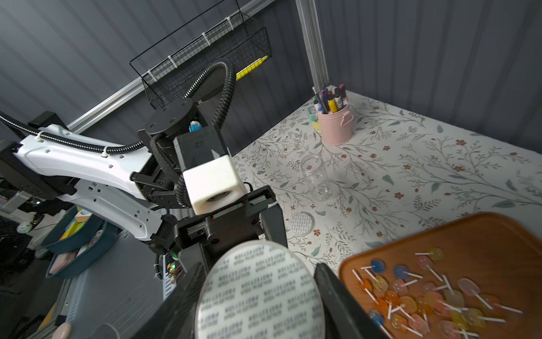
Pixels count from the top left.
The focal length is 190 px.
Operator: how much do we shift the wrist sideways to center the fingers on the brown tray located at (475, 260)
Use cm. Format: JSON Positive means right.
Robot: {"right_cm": 35.4}
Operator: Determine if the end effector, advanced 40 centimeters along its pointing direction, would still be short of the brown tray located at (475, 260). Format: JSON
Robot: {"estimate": false}
